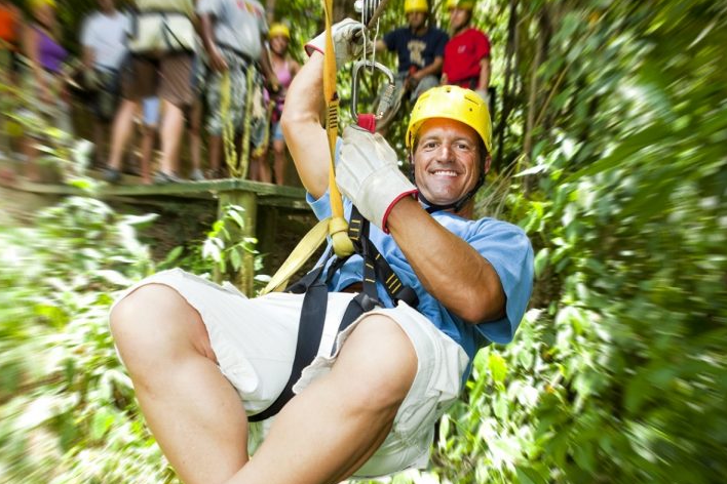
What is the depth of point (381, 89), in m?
1.48
